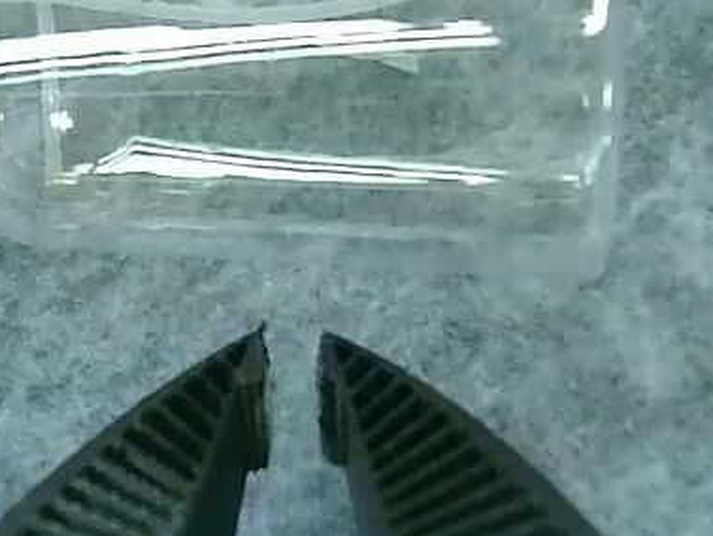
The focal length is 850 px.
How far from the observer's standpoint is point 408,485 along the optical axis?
9.9 centimetres

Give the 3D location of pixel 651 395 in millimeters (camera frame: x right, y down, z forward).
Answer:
(42, 18, 125)

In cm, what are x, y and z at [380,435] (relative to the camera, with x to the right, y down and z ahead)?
(0.3, 2.1, 10.8)

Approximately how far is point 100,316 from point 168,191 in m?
0.02

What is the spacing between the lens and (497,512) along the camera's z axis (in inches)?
3.72

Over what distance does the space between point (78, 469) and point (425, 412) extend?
0.142 feet

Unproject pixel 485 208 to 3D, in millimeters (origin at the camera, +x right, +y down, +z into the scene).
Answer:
(19, -9, 129)

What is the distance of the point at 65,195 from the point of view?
142 mm

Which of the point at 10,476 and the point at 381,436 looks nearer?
the point at 381,436

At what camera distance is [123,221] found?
0.460 feet

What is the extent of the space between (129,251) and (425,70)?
5.7cm

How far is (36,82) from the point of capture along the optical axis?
0.468ft

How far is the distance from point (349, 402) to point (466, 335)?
0.082 feet

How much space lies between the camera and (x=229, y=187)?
13.6 cm

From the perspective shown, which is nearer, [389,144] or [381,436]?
[381,436]

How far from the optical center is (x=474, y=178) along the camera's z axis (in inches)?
5.07

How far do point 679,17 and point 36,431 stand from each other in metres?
0.12

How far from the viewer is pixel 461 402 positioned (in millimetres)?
130

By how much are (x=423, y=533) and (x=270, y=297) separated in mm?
53

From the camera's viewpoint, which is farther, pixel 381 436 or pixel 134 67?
pixel 134 67

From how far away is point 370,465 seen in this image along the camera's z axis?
10.3cm
